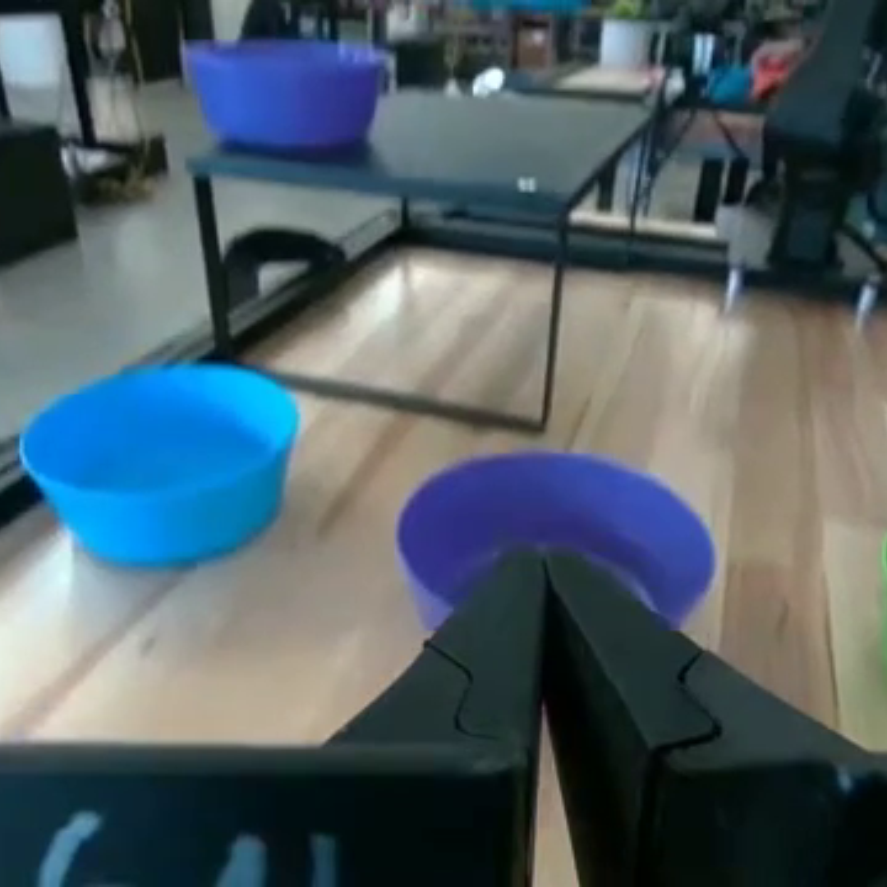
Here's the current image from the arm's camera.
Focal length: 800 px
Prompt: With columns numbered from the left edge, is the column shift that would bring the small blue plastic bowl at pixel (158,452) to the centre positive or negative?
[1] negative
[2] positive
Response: [2]

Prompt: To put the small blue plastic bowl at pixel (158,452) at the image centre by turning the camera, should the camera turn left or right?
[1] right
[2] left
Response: [2]

